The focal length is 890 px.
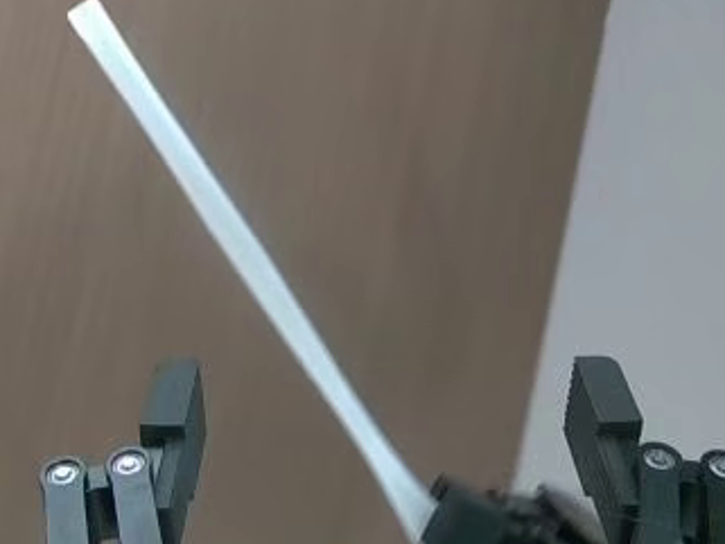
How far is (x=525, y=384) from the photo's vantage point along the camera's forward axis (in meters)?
0.914

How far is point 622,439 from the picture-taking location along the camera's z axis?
0.169 metres

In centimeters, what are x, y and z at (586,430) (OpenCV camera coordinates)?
(4.3, 3.0, 17.4)

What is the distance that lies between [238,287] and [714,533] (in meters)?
0.438

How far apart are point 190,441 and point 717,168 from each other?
757 millimetres

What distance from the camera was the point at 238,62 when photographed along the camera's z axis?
52.8 centimetres

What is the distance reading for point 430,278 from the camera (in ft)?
2.414

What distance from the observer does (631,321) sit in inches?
34.48

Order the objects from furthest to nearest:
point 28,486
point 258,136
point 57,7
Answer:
point 258,136
point 28,486
point 57,7

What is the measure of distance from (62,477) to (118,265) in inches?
13.51

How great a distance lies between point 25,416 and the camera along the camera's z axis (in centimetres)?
46.8

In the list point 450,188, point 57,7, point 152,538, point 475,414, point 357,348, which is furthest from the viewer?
point 475,414

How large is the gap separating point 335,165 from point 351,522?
11.44 inches

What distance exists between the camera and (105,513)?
163 millimetres

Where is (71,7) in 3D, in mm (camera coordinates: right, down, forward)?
(-146, -133, 436)

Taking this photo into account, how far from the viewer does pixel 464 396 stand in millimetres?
818

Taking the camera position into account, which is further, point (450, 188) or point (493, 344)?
point (493, 344)

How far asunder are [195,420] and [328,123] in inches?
17.43

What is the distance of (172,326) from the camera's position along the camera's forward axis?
532mm

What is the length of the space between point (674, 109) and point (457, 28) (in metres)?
0.276

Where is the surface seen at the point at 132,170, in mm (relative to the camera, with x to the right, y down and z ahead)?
(-126, -56, 485)

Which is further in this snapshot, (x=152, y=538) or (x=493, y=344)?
(x=493, y=344)

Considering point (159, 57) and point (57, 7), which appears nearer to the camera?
point (57, 7)
